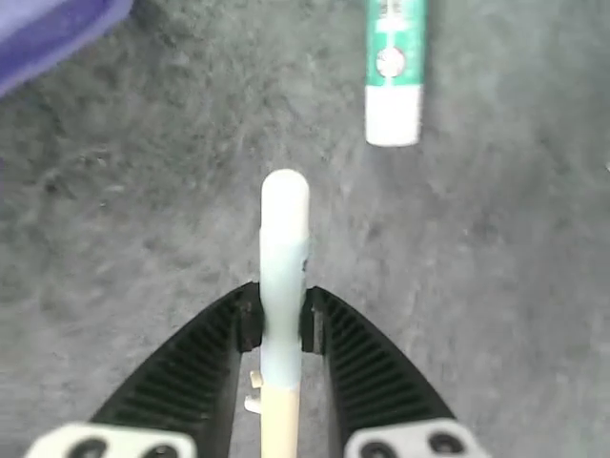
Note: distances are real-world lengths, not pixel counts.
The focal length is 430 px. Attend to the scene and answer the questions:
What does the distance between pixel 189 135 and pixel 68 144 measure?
0.054 m

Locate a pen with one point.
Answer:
(284, 248)

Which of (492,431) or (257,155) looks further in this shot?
(492,431)

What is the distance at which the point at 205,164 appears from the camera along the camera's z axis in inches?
7.69

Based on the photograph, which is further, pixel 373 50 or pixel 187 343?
pixel 373 50

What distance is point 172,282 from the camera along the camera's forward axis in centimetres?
21.8

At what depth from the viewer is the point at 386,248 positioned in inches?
8.36

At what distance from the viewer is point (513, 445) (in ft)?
0.867

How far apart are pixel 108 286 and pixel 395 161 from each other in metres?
0.154

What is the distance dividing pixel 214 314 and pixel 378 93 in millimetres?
114

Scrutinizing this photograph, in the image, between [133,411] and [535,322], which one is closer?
[133,411]

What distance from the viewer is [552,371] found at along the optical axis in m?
0.243

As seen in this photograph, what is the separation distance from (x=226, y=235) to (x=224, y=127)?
0.169 feet

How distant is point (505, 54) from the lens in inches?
7.04

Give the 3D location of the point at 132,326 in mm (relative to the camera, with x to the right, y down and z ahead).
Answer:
(-88, 53, 228)

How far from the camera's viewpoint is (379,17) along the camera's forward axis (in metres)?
0.169

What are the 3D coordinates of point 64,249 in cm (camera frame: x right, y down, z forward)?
(-11.5, 1.2, 21.1)

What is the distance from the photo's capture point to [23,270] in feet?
0.706
